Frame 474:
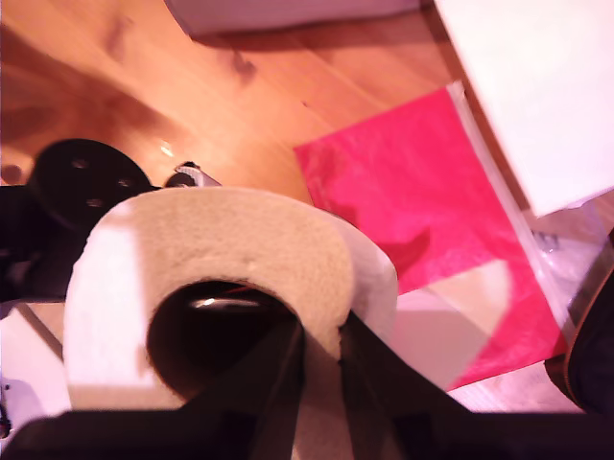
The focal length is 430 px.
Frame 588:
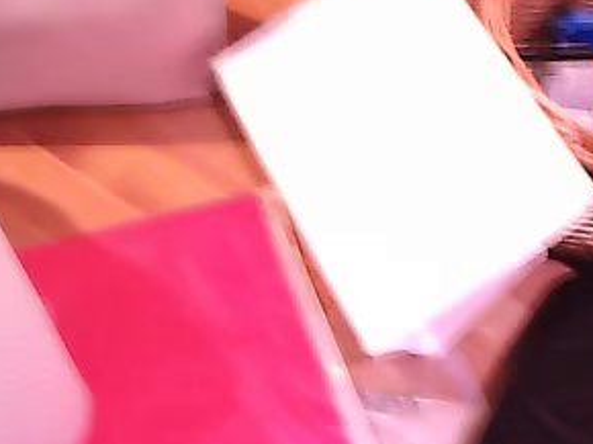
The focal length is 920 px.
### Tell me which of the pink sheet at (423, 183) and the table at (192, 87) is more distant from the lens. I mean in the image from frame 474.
The table

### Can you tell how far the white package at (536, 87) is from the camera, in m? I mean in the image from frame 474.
~0.338 meters

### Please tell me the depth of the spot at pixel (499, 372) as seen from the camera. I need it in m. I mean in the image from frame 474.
~0.371 meters

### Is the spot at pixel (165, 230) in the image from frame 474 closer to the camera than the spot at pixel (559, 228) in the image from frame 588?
Yes

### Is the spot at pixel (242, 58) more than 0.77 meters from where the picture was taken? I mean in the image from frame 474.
No

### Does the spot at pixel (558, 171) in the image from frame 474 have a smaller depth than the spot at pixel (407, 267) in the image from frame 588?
Yes

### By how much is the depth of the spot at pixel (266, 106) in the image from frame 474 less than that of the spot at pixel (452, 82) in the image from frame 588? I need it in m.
0.073 meters

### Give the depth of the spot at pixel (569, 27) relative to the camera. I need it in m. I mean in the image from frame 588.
~0.610 meters

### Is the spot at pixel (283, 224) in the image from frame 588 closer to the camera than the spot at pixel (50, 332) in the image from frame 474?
No

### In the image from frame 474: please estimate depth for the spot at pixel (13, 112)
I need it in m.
~0.510 meters

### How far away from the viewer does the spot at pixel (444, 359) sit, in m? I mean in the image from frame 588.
~0.547 meters

